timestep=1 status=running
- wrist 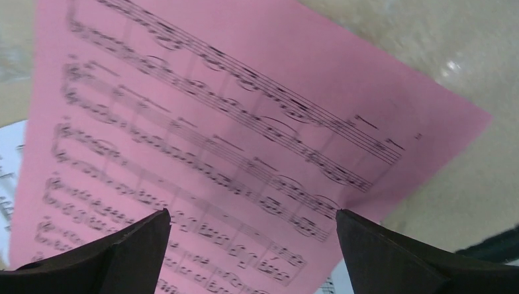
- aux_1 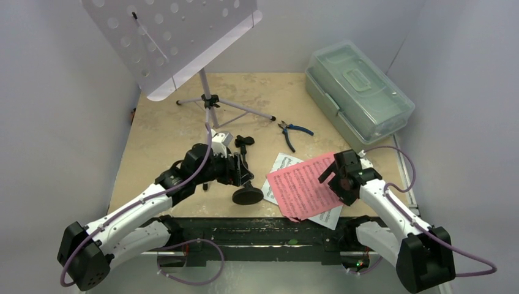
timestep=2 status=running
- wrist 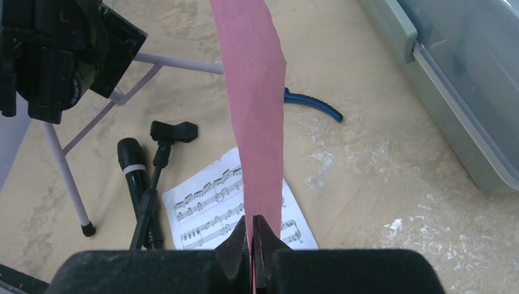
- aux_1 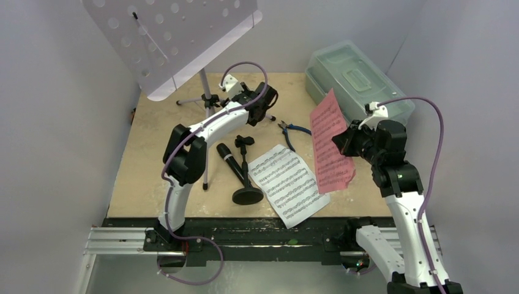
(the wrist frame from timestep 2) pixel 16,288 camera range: 55.6 cm
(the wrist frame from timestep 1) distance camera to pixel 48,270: 6.6 cm
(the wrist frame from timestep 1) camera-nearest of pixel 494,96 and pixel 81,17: pixel 494,96
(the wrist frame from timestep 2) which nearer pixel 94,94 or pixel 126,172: pixel 126,172
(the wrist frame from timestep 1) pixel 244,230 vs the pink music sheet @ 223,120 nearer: the pink music sheet @ 223,120
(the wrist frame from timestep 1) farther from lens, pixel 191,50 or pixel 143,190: pixel 143,190
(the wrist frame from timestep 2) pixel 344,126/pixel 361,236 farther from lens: pixel 344,126
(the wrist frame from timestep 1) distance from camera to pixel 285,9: 12.8 cm
